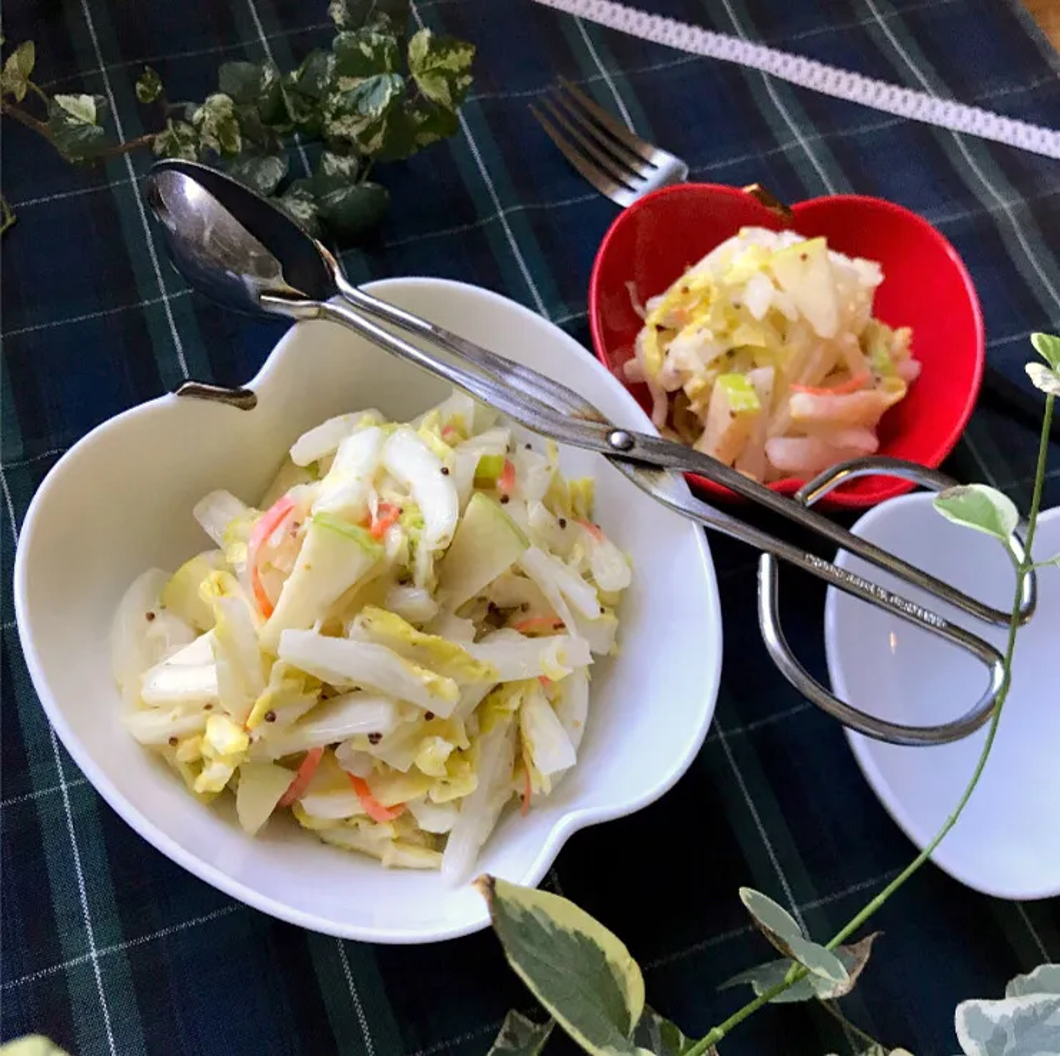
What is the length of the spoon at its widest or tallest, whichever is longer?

approx. 9.4 inches

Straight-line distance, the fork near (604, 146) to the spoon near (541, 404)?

approx. 5.8 inches

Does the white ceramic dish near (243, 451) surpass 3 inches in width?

yes

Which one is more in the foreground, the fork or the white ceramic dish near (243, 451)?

the white ceramic dish

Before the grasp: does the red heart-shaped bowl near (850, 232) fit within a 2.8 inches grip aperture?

no

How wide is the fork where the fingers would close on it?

approx. 0.8 inches

